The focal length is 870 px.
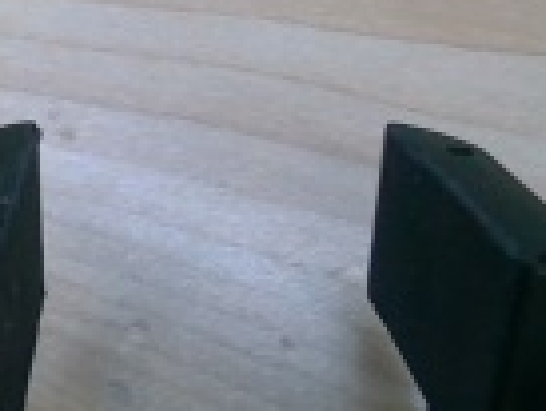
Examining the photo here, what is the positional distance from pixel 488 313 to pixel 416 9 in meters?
0.077

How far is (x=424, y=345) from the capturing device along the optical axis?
0.298 ft

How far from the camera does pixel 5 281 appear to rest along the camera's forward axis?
7.6 cm

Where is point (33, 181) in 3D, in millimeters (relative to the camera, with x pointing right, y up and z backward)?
(-26, 3, -93)

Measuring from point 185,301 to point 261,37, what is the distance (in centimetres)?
4.6

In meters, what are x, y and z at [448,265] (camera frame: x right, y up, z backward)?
(0.016, -0.006, -0.085)

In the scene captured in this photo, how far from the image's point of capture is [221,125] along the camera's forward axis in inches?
5.20

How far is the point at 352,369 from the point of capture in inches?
4.56

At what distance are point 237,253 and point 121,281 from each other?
0.017 metres

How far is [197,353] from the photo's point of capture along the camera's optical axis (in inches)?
4.55

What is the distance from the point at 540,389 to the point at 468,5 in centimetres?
8.2

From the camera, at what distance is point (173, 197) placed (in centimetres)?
12.6

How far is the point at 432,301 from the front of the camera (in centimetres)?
8.8

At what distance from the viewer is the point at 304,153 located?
13.0 cm

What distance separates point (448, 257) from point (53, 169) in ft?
0.216

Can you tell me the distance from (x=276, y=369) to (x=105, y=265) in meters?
0.028

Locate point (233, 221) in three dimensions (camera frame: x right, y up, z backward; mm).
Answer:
(-6, -2, -125)

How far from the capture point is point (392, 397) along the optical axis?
114 mm
